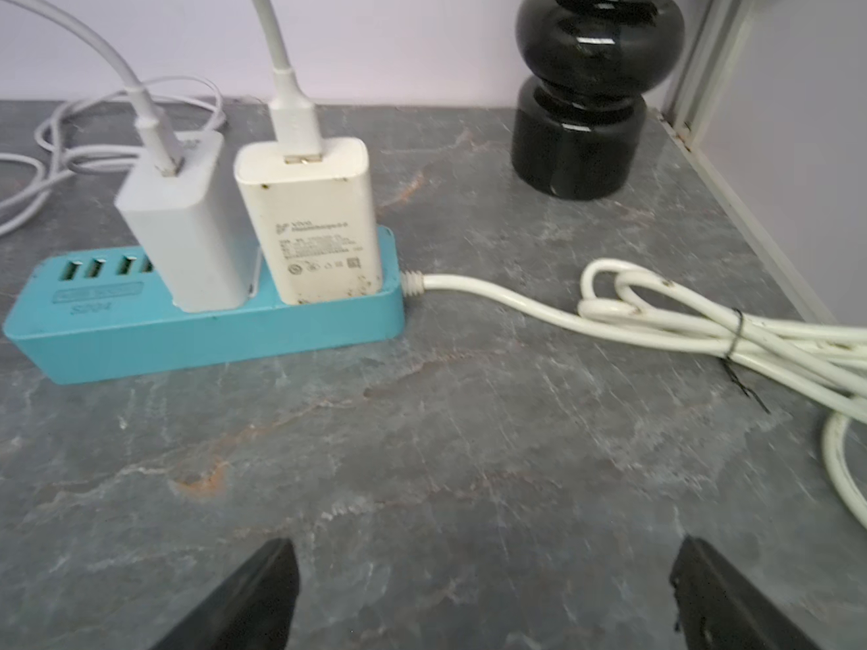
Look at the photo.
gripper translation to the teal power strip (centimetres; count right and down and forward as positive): (-16.2, -0.4, 10.0)
